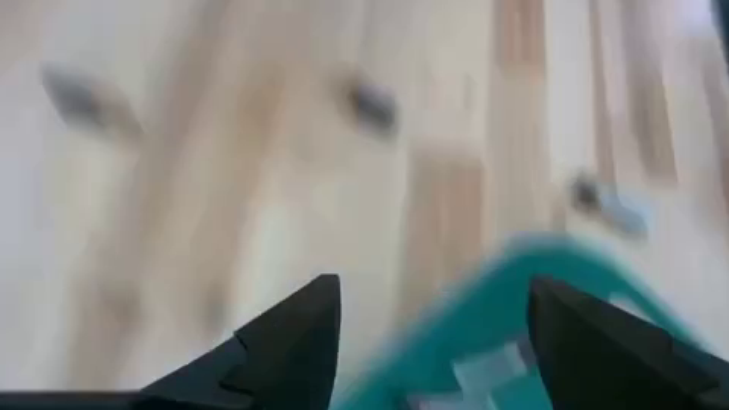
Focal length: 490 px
Prompt: How far from the spot at (430, 395) is the spot at (495, 281) in centimeters? Just the number.
Response: 7.3

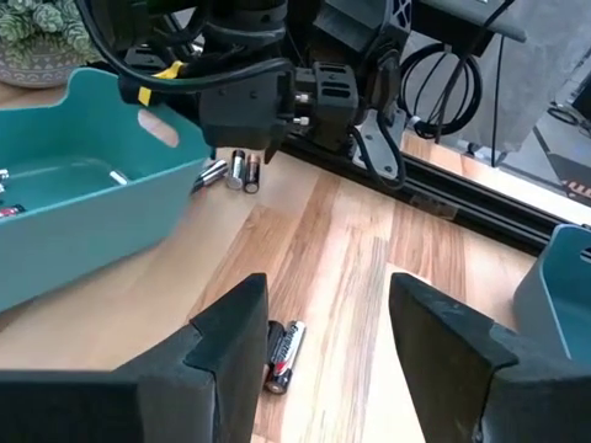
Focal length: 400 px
Prompt: How far from the spot at (197, 236) is the spot at (313, 51) in centimeters? Just the number.
Response: 20.6

